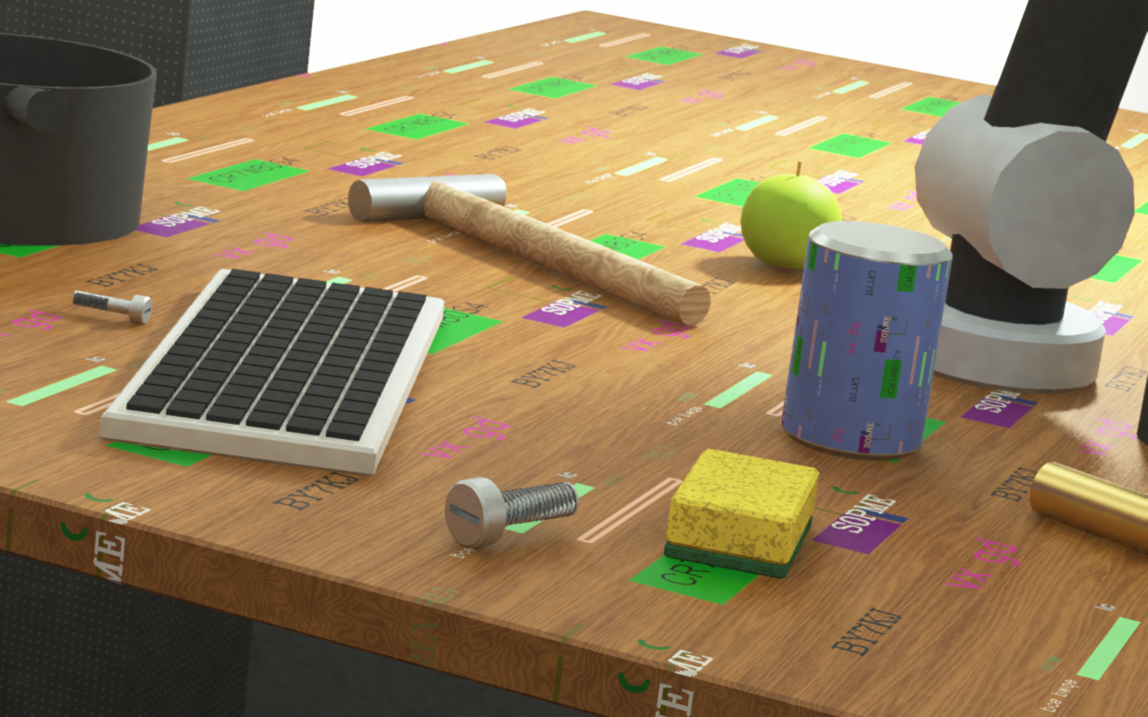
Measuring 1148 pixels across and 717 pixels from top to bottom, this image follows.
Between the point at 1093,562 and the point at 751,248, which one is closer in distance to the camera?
the point at 1093,562

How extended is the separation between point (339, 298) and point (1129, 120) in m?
1.238

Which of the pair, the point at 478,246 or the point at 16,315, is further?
the point at 478,246

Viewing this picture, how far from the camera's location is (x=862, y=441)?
1458mm

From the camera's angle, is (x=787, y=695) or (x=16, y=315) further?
(x=16, y=315)

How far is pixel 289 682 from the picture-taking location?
3.403 metres

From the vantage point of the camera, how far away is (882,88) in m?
2.630

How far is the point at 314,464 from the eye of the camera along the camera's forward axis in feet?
4.386

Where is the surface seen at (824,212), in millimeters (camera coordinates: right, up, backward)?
(161, 94, -1837)

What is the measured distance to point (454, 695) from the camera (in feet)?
11.250

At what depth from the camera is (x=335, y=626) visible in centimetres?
120.7

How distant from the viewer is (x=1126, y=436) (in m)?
1.571

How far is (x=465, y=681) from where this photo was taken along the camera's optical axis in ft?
11.399

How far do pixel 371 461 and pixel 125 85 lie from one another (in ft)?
1.460

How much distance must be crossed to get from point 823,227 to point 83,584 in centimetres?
169.3

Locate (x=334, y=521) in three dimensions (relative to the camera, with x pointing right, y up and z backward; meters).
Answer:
(-0.107, -0.072, -1.271)

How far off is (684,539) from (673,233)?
672 millimetres
